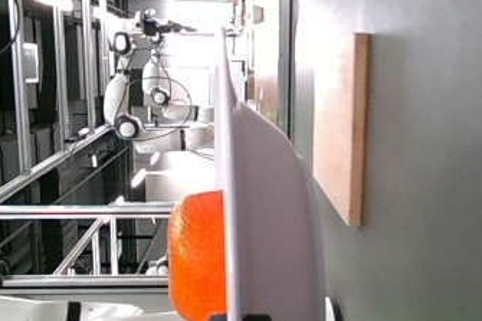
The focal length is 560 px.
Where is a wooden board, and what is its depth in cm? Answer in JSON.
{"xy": [341, 62], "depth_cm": 73.6}
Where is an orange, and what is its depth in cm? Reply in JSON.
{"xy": [194, 222], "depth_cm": 23.5}
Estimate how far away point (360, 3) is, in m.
0.699
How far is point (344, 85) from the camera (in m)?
0.725
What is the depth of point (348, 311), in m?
0.761
